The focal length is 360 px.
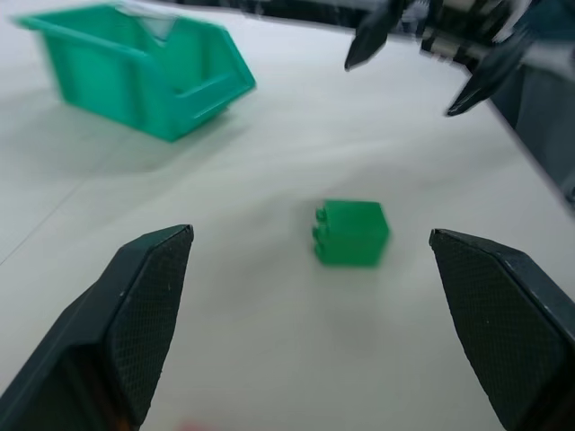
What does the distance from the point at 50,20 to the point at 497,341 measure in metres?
0.420

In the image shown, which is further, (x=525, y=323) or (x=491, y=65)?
(x=491, y=65)

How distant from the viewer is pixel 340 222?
21.1 cm

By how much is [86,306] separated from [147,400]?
24mm

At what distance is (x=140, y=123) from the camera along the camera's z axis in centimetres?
32.9

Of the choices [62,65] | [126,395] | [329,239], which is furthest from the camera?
[62,65]

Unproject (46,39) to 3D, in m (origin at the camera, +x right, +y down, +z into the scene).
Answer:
(-0.213, -0.157, 0.308)

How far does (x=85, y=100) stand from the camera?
34.2 cm

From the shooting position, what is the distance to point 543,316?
61 mm

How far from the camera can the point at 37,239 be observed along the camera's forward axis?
8.83 inches

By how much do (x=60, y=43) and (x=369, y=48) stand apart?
0.866 feet

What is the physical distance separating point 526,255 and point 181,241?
82 millimetres

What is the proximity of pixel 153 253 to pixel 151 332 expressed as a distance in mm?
16

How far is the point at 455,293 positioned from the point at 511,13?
24.3 centimetres

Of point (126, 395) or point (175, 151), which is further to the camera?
point (175, 151)

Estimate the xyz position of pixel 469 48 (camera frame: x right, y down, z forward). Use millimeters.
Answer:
(136, -126, 262)

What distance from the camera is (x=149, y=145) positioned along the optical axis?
1.072 ft

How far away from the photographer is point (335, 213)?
21.6 cm

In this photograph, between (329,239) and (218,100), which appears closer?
(329,239)

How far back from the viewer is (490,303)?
0.244ft

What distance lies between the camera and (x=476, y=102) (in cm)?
22.7

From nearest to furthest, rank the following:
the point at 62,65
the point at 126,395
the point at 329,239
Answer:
the point at 126,395, the point at 329,239, the point at 62,65

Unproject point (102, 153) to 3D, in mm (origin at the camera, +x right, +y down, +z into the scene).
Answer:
(-163, -56, 311)
